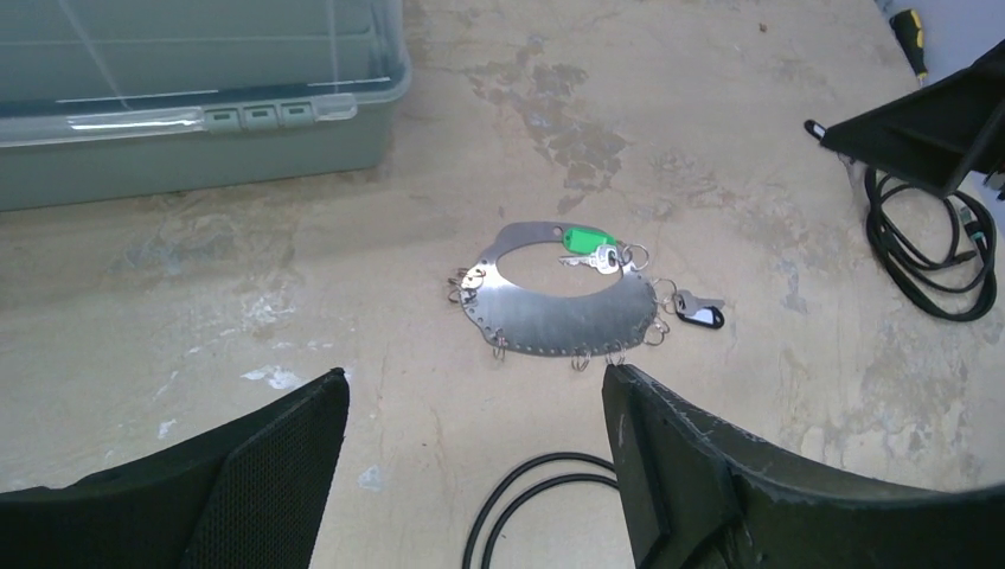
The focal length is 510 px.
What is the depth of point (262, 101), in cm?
28.9
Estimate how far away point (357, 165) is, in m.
0.403
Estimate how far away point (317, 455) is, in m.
0.118
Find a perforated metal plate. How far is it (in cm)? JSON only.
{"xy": [549, 325], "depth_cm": 41.6}
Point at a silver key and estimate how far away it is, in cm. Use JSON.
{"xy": [601, 260], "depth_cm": 44.9}
